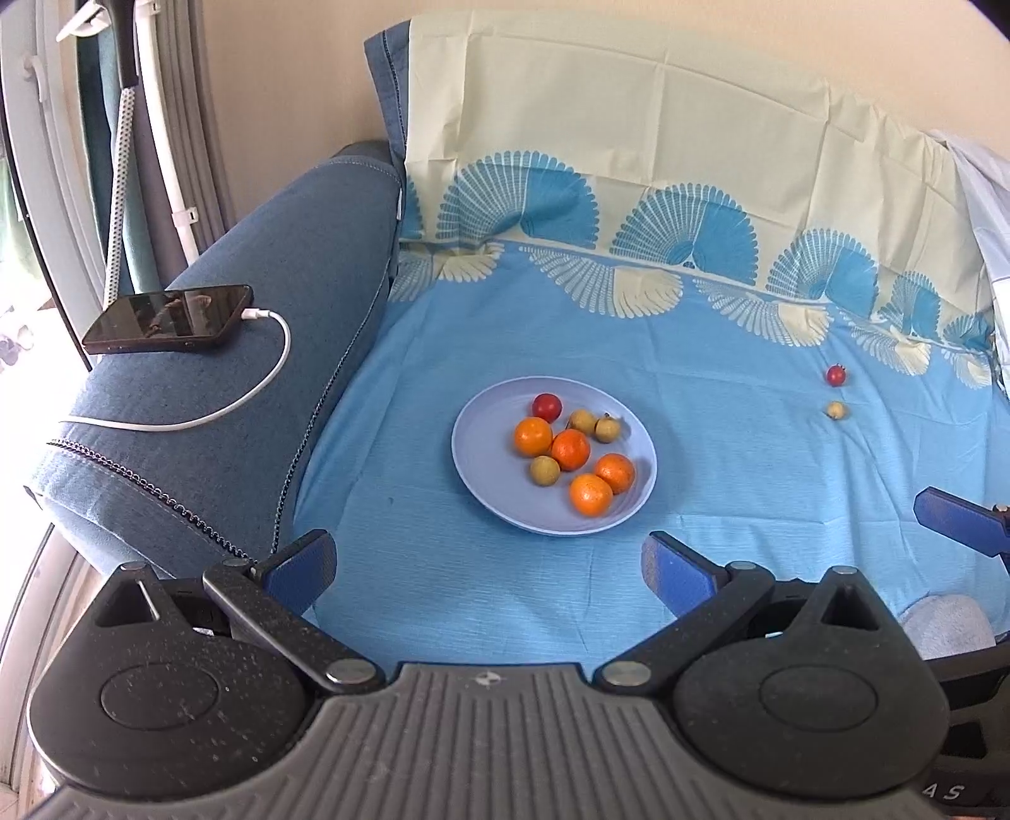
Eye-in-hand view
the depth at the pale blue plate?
42.6 cm
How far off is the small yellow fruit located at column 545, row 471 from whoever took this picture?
41.4 cm
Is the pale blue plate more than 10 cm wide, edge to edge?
yes
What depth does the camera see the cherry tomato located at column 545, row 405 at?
47.1 cm
